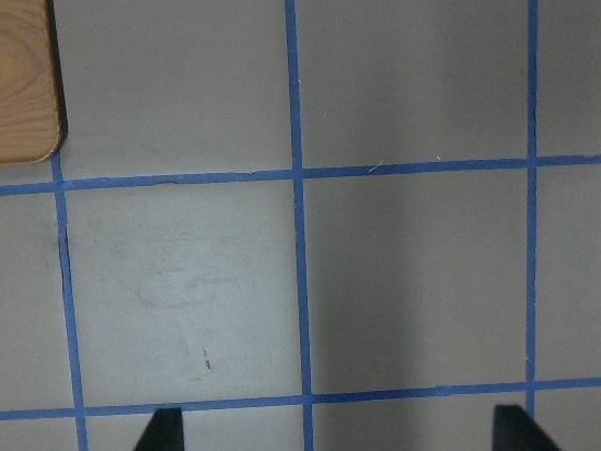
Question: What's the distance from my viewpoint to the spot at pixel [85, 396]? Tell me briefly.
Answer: 20.9 in.

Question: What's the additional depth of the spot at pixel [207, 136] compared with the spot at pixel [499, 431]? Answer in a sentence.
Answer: The spot at pixel [207, 136] sits 14.5 in further back.

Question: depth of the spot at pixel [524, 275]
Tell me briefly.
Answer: 21.0 in or so.

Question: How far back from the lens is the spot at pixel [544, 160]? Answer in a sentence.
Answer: It's about 20.6 in away.

